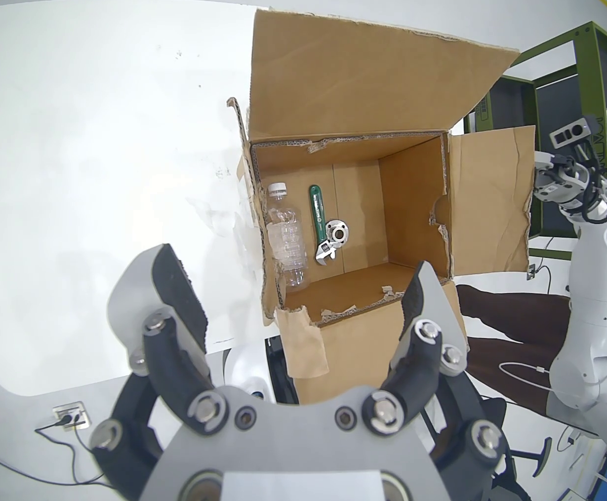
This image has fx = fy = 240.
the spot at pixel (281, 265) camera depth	39.5 centimeters
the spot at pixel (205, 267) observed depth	40.6 centimeters
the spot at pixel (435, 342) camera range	8.0 centimeters
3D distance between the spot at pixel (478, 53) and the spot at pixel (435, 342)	29.6 centimeters
